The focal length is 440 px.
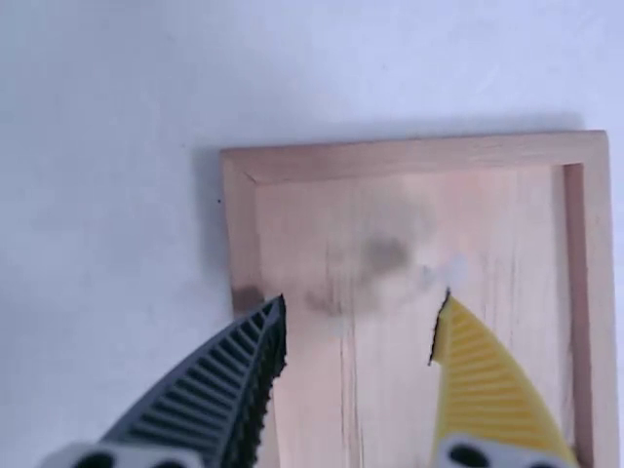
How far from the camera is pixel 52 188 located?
0.406ft

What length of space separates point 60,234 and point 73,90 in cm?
4.0

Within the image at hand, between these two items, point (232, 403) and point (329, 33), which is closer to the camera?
point (232, 403)

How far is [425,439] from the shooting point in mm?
145

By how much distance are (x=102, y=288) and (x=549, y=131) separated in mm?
148

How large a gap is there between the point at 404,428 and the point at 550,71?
4.94 inches

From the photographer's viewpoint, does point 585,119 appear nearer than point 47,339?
No

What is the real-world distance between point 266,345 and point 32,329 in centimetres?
7.1

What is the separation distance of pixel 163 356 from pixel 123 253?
1.28 inches

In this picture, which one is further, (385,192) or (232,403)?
(385,192)

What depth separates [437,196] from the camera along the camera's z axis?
0.461 feet

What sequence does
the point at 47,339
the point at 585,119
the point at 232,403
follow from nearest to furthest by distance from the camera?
1. the point at 232,403
2. the point at 47,339
3. the point at 585,119

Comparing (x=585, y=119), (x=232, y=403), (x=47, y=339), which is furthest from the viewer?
(x=585, y=119)

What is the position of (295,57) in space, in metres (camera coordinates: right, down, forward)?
(-0.005, -0.053, 0.131)

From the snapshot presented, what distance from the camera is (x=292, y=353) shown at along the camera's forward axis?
0.449ft

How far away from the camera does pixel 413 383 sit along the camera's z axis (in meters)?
0.143

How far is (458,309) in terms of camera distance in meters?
0.117

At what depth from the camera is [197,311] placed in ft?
0.433

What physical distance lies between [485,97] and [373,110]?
0.121 feet

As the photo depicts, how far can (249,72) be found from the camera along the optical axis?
0.130m

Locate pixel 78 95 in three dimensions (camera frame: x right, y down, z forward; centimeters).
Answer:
(-6.5, -3.9, 12.3)

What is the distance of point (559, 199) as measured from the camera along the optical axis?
147mm

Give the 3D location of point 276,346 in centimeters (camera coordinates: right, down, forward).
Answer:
(-0.9, 2.9, 11.4)
